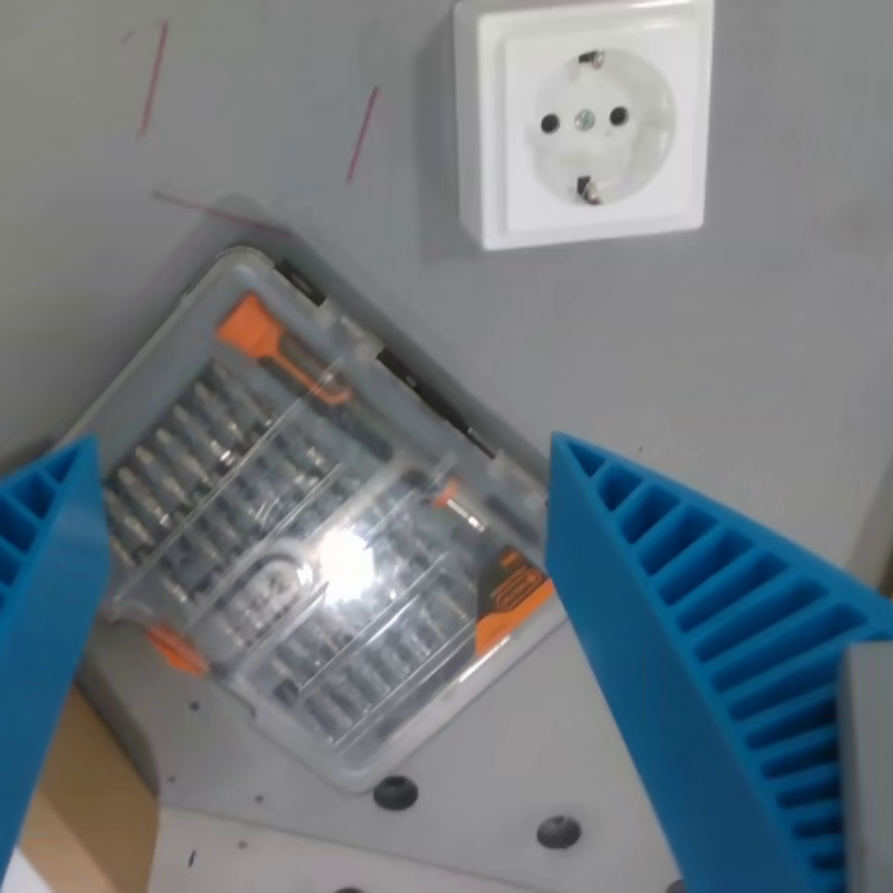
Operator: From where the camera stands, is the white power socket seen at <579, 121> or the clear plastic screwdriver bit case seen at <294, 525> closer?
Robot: The white power socket.
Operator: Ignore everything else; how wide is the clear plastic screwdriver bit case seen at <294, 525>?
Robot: 168 mm.
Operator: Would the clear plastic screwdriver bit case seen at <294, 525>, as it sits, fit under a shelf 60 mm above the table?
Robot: Yes.
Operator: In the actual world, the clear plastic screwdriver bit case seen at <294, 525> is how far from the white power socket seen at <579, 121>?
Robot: 157 mm.
